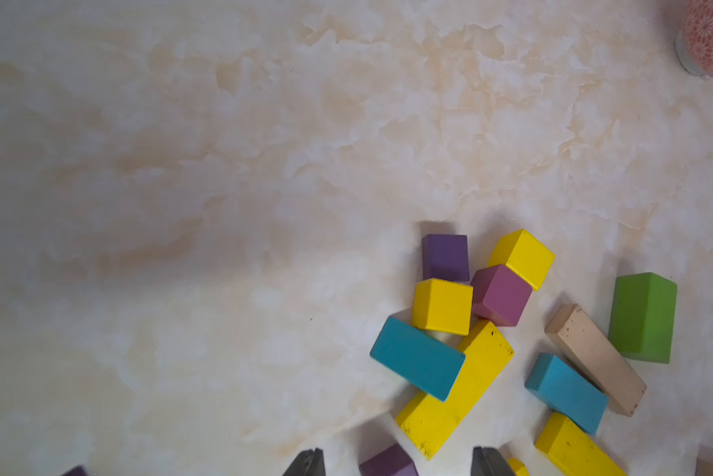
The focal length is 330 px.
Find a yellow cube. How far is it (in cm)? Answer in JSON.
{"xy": [442, 299], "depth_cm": 20.8}
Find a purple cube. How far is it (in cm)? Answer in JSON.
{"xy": [442, 247], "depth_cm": 22.7}
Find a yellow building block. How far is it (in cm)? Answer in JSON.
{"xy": [565, 444], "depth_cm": 23.9}
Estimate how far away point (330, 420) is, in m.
0.209
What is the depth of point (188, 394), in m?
0.188
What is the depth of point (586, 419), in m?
0.247
